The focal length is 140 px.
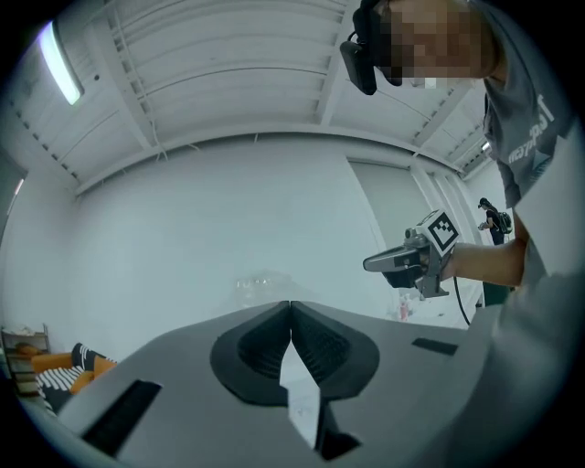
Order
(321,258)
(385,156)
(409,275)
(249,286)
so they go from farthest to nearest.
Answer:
(385,156) → (321,258) → (249,286) → (409,275)

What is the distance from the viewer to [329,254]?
3.070 ft

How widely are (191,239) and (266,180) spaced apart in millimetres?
739

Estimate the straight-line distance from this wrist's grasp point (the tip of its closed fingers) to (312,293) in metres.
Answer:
0.80

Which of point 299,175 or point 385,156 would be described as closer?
point 299,175

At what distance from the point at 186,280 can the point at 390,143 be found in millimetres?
2655

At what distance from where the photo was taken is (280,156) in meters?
1.21

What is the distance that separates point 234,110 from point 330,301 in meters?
1.84

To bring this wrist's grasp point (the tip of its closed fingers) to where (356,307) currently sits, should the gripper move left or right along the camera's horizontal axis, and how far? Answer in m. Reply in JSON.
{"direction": "right", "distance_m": 0.437}

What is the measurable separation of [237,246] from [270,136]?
1233mm

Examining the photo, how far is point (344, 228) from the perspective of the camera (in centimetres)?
102.1

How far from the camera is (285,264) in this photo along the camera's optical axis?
34.73 inches

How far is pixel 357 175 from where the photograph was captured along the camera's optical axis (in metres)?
1.49

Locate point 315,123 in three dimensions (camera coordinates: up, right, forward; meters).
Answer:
(1.131, 0.247, 1.183)

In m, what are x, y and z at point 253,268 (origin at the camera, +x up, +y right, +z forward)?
(-0.221, -0.244, 0.852)

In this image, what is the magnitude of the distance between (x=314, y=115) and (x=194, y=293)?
6.402 ft

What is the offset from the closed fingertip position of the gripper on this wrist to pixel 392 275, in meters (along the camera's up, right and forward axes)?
(-0.034, 0.204, 0.136)

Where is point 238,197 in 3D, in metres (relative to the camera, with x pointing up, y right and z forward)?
(0.281, -0.416, 1.014)

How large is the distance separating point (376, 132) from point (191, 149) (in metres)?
2.19

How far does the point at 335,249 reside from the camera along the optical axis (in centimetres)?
95.5

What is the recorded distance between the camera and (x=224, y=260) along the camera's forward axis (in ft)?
2.77

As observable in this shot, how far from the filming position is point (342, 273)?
0.90 meters

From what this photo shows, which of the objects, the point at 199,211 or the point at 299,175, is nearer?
the point at 199,211

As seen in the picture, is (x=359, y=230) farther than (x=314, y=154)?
No

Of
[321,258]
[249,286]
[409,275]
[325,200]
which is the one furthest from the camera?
[325,200]

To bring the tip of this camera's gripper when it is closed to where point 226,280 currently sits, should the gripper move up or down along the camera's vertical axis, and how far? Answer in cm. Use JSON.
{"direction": "down", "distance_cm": 24.1}

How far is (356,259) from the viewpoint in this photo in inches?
37.22
